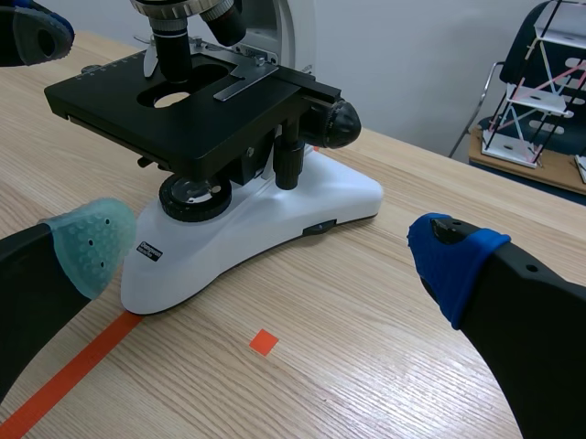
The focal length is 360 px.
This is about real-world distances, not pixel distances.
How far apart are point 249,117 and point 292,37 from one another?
0.311ft

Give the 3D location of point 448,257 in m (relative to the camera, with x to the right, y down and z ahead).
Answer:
(0.041, 0.011, 0.098)

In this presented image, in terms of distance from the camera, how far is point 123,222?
10.6cm

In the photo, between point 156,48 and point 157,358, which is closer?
point 156,48

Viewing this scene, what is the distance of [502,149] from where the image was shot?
3.508 feet

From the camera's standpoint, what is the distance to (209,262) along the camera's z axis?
32.0cm

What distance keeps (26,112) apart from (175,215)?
42.6cm

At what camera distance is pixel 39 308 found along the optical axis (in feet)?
0.272

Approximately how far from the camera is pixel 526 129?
109.2 centimetres

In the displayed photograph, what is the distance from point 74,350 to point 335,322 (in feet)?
0.742

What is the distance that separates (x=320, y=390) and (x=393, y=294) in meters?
0.123

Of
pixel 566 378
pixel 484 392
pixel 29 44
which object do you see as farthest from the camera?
pixel 484 392

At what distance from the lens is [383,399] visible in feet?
0.945

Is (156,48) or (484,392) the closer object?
(156,48)

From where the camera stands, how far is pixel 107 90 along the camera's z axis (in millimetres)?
241

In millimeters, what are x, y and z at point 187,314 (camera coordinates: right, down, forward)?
(-103, 89, 328)

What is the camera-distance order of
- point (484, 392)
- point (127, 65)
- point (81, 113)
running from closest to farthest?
point (81, 113)
point (127, 65)
point (484, 392)

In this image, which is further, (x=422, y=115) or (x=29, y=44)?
(x=422, y=115)

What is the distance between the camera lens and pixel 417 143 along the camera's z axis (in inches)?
57.16

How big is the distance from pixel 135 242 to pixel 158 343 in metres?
0.090

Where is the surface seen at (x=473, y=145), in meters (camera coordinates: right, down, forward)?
(0.540, -0.222, 1.098)

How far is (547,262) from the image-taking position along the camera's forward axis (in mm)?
406

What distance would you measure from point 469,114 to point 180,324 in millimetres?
1329
